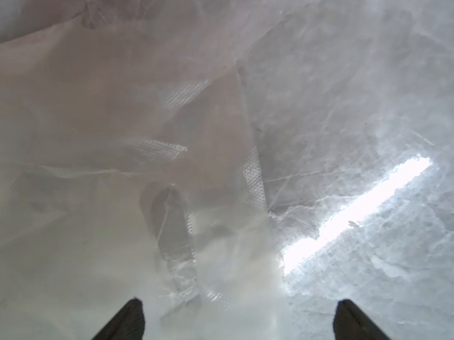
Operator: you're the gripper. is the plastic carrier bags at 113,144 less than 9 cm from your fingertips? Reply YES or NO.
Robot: NO.
